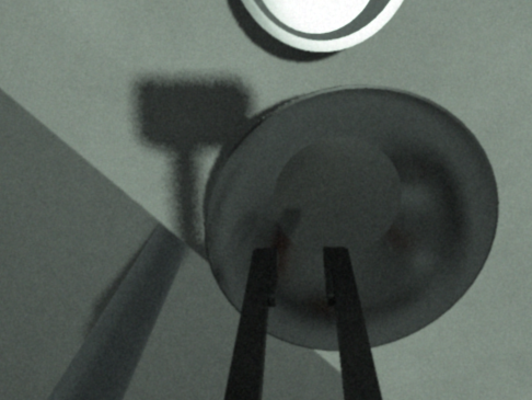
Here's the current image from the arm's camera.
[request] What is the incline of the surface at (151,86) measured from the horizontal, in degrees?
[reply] 0
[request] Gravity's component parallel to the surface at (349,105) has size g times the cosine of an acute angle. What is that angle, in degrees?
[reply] 39
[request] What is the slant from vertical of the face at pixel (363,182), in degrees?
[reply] 90
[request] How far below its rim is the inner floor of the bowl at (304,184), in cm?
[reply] 4
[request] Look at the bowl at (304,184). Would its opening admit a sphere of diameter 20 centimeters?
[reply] No.
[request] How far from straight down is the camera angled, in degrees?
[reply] 22
